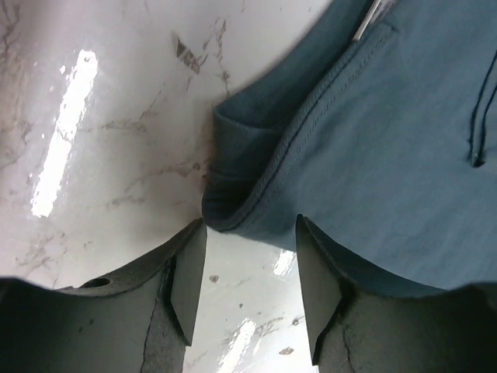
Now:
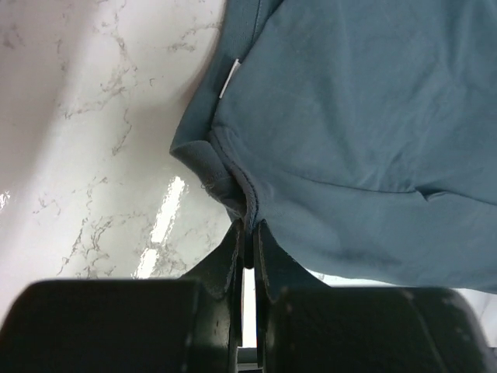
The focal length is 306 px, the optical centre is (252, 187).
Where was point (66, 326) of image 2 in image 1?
on the gripper
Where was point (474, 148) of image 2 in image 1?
out of view
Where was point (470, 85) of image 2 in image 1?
out of view
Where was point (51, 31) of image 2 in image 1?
out of view
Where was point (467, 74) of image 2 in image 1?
out of view
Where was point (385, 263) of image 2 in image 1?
out of view
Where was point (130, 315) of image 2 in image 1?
on the gripper
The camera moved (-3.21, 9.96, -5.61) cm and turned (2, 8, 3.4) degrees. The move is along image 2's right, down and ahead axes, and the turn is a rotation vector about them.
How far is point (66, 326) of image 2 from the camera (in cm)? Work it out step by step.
Match in image 1: it moves with the camera, so can't triangulate
Estimated depth ≈ 3.1 cm
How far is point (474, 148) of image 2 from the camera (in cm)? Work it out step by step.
Match in image 1: out of view, so can't triangulate
Estimated depth ≈ 29.9 cm
